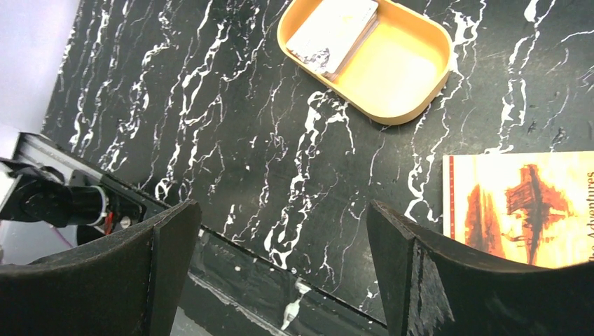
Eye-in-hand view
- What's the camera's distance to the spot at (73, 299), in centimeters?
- About 6.4 cm from the camera.
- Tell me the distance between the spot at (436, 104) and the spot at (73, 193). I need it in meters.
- About 0.503 m.
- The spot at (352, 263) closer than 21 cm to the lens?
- No
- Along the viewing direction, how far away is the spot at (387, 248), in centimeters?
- Approximately 11.5 cm.
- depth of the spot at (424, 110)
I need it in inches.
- Somewhere near 12.1 in.
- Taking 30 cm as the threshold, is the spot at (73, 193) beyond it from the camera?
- Yes
